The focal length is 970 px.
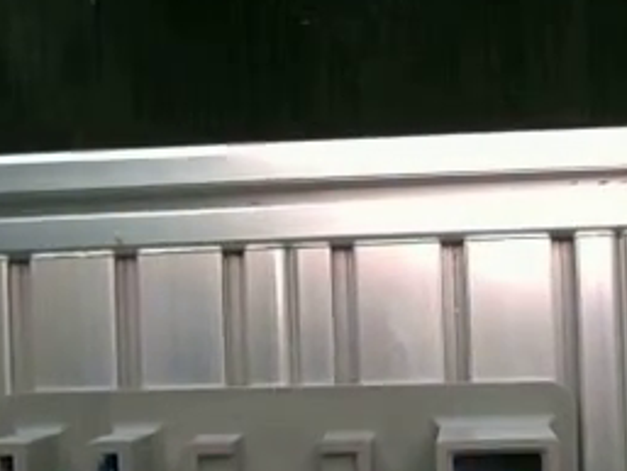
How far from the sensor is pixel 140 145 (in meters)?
1.236

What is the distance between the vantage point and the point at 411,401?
0.332 metres

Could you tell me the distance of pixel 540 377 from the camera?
0.333 m

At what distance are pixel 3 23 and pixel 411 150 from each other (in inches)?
41.25

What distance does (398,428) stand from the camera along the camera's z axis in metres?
0.332

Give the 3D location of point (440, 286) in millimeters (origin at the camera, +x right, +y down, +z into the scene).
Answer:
(46, 18, 342)

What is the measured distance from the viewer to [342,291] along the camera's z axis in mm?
349

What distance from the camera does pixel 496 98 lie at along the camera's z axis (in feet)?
3.744

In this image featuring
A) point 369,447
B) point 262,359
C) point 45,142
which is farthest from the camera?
point 45,142

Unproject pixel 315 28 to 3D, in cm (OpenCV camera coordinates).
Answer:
(0.6, -25.0, 119.5)

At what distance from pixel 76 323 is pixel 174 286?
3.8 cm

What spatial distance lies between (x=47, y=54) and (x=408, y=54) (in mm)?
450

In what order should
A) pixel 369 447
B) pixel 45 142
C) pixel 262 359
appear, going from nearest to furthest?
pixel 369 447, pixel 262 359, pixel 45 142

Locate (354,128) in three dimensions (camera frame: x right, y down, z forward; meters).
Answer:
(0.052, -0.128, 1.178)

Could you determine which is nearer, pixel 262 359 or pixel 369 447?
pixel 369 447

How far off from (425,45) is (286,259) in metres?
0.858

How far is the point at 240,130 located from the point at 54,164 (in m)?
0.849

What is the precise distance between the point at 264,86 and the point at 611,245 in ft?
2.968

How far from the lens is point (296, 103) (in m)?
1.195

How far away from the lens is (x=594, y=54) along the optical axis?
1120 millimetres

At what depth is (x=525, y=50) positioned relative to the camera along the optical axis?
113.7 centimetres

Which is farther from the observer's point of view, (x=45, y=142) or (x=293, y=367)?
(x=45, y=142)
